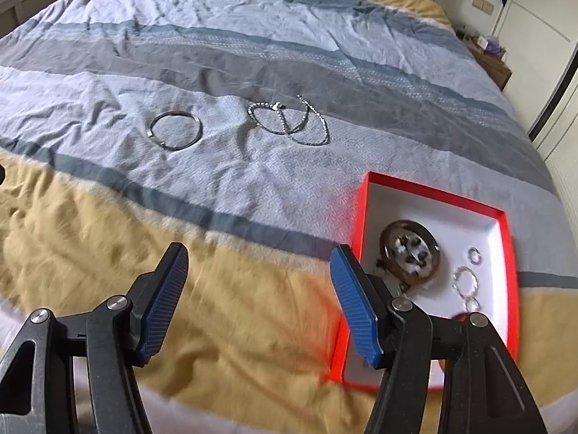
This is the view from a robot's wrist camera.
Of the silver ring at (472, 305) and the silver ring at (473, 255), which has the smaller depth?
the silver ring at (472, 305)
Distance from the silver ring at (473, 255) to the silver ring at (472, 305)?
63 mm
